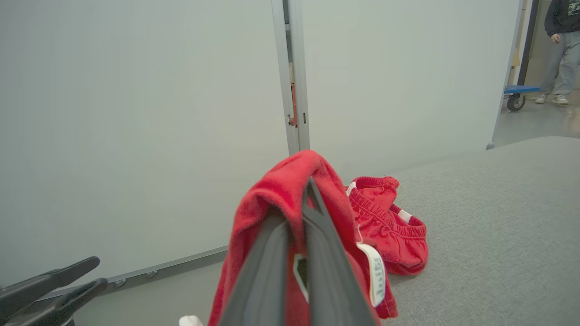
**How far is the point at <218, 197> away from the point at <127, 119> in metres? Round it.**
0.34m.

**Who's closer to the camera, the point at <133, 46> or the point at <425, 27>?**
The point at <133, 46>.

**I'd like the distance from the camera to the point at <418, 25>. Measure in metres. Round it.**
0.72m.

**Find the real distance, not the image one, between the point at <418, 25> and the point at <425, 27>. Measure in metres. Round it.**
0.03m.

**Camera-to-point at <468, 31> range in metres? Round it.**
0.78m.

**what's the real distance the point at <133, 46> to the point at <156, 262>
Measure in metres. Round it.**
0.66m.

